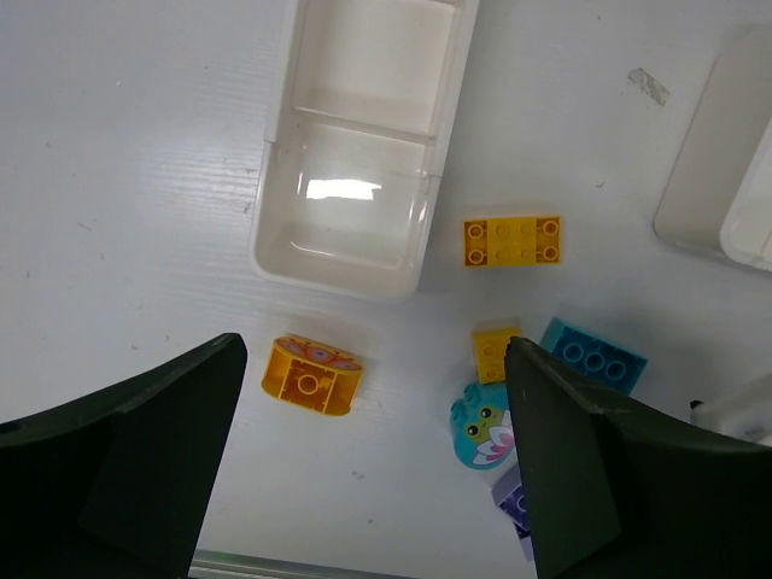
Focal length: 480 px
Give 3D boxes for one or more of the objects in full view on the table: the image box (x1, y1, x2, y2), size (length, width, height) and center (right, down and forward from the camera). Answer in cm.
- yellow toy block: [464, 216, 561, 268]; [6.1, 3.1, 2.1]; [8.1, -3.1, 31.1] cm
- yellow toy block: [262, 335, 363, 416]; [6.0, 3.6, 4.1]; [-4.8, 5.5, 31.9] cm

